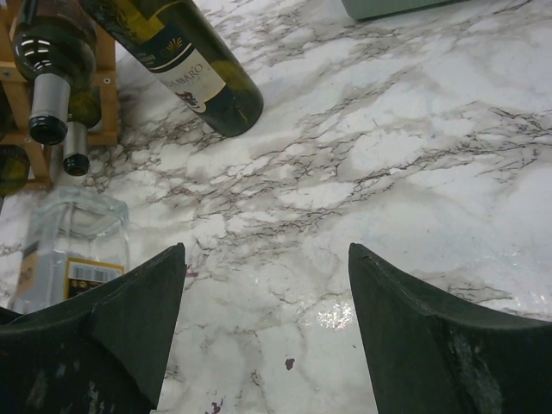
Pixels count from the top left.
Find the left/right offset of the rack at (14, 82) relative to the tips of the gripper. I need it in millimetres. Roughly is fine.
Estimate: 312 millimeters to the left.

Is the olive-green wine bottle at (84, 107) less than 200 millimeters from where the fingers end? (Y/N)
N

Still short of the rack after the jaws advance 100 millimeters straight ahead? (Y/N)
Y

